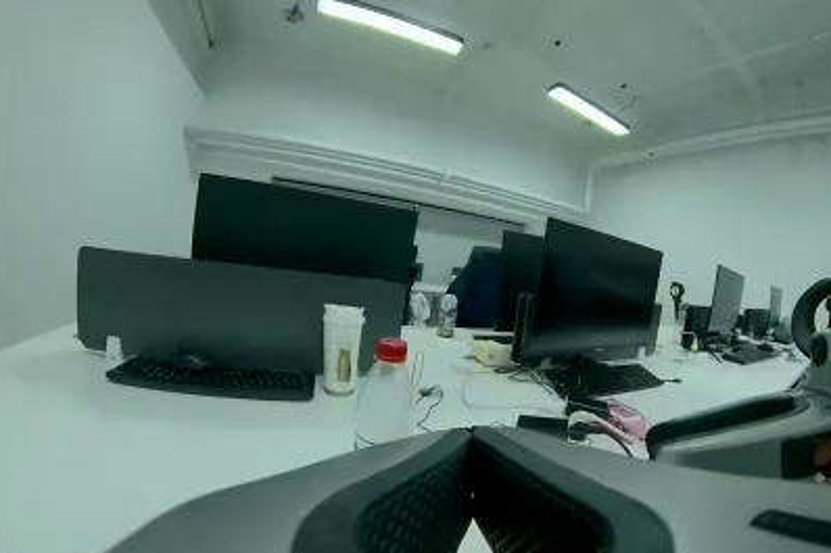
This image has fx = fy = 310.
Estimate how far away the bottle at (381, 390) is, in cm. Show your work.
Real size: about 5.3 cm
Endpoints: (360, 390), (412, 390)
Apparent size = 412 - 360 = 52 px
Depth = focal length * real size / apparent size = 310 * 5.3 / 52 = 31.6 cm
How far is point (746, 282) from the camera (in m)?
2.612
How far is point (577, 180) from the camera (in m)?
4.365
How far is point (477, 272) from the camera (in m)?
1.622
